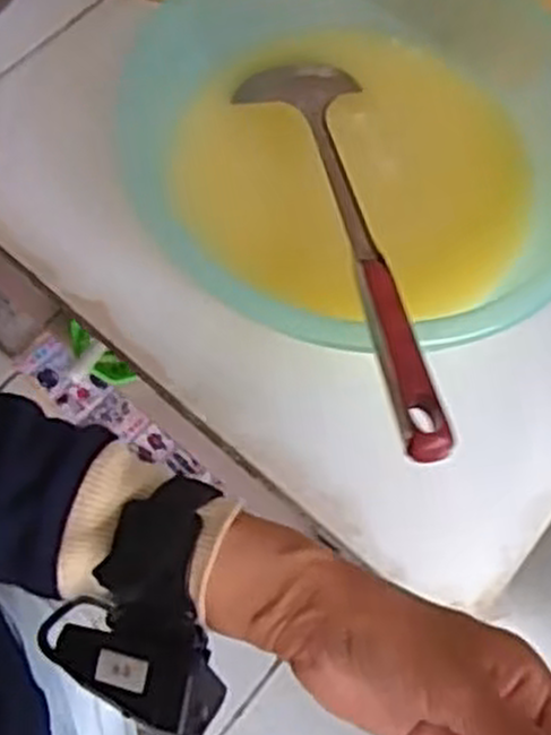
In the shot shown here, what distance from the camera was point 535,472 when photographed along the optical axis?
60.7cm

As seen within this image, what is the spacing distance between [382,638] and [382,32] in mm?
481

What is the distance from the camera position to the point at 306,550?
0.373m

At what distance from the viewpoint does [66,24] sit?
71.3cm

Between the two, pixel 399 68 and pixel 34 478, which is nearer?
pixel 34 478

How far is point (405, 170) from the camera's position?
629 millimetres

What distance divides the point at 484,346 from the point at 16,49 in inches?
17.42

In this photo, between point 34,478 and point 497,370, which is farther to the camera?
point 497,370

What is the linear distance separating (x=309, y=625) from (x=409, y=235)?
322 mm

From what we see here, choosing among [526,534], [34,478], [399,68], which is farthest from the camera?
[399,68]

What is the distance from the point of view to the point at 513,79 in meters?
0.709

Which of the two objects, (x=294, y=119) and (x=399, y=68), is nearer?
(x=294, y=119)

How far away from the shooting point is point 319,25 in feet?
2.198

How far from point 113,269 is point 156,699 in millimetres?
330

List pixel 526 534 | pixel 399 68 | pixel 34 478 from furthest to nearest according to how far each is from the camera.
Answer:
pixel 399 68 → pixel 526 534 → pixel 34 478

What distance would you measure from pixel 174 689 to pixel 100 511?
0.077 metres

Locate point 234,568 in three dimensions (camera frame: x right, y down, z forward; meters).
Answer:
(-0.017, 0.082, 0.380)

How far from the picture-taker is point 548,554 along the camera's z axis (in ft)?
2.118

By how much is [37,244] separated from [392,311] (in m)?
0.269

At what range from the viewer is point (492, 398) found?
0.628 metres

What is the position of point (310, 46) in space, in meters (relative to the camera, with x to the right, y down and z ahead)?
(0.026, -0.240, 0.653)

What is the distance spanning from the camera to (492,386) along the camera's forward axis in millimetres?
631

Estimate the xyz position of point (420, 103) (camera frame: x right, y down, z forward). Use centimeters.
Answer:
(10.5, -19.3, 64.5)
